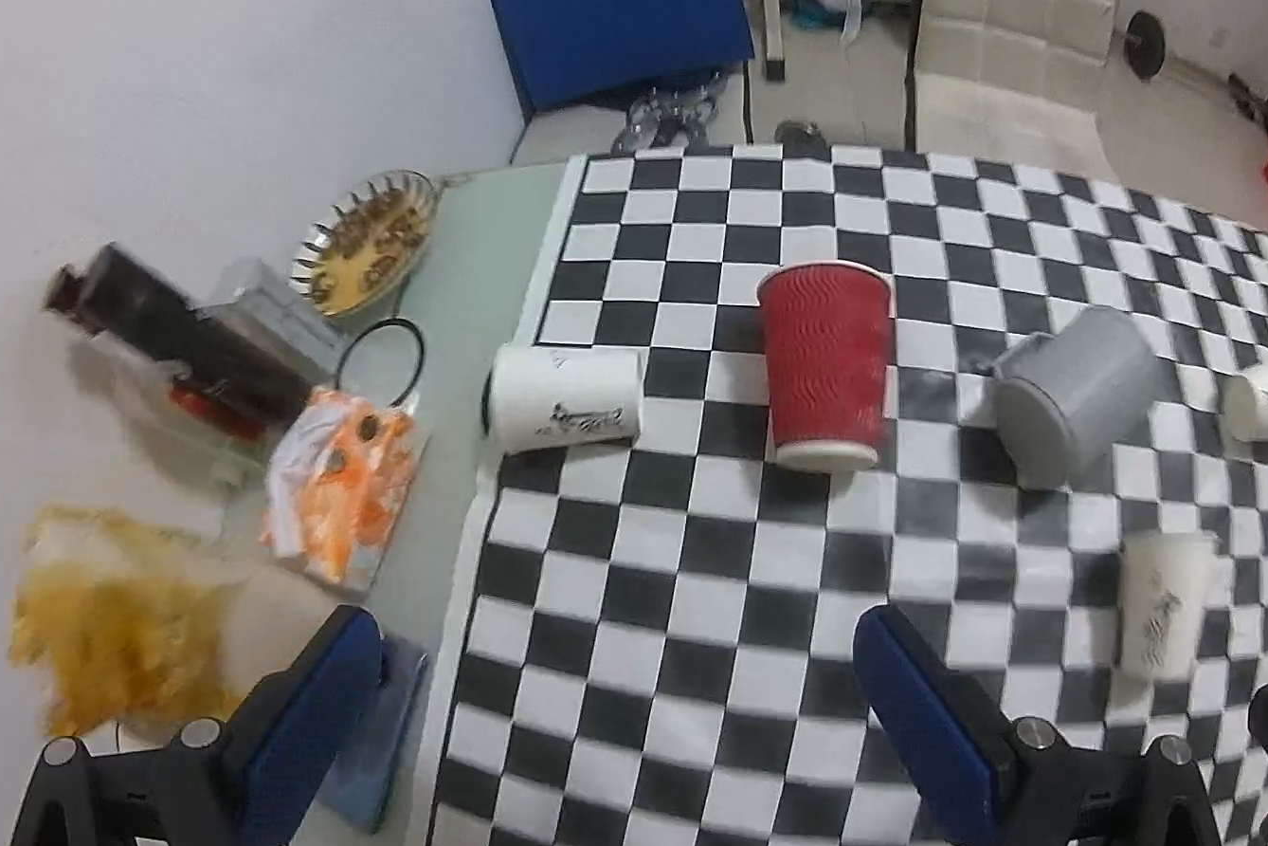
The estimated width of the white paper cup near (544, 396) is 62 mm.
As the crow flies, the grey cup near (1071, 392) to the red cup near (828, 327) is 154 mm.
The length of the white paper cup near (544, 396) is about 98 mm.
